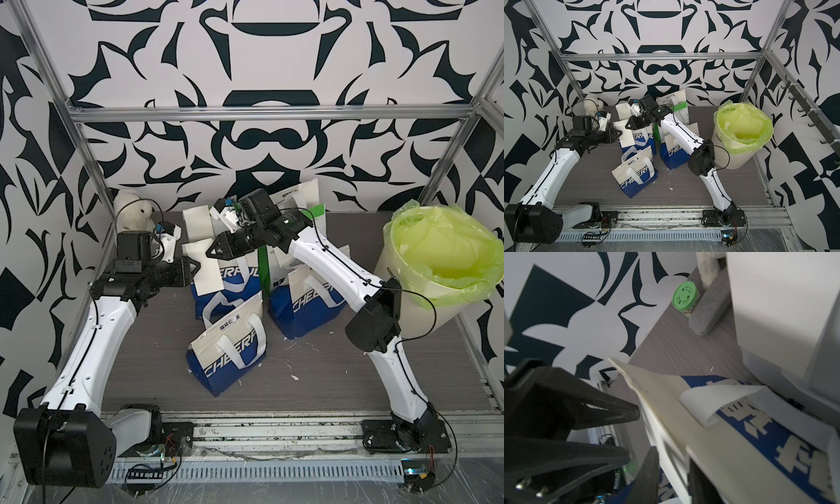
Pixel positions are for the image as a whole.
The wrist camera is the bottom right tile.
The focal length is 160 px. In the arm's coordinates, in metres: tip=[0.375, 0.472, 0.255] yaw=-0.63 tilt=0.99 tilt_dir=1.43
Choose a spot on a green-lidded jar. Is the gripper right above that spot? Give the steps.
Green-lidded jar: pixel (685, 296)
Spot straight below the gripper: (680, 454)
Error right in the image ≈ -0.100 m (measured in the arm's xy plane; from this camera angle, the point appears right of the landing spot)
Error up in the image ≈ 0.288 m
Image right, in the arm's axes = (cos(yaw), sin(yaw)) = (cos(-0.63), sin(-0.63)) = (0.808, -0.589)
Image up, in the arm's axes = (-sin(yaw), cos(yaw)) = (0.589, 0.808)
Move = error right * image right + error up * image up = -0.100 * (0.808, -0.589) + 0.288 * (0.589, 0.808) = (0.089, 0.292) m
Target = tip + move = (0.375, 0.472) + (0.089, 0.292) = (0.464, 0.764) m
Length of the move = sqrt(0.089^2 + 0.292^2) = 0.305 m
Lined up (within 0.02 m)? 0.305 >= 0.02, so no
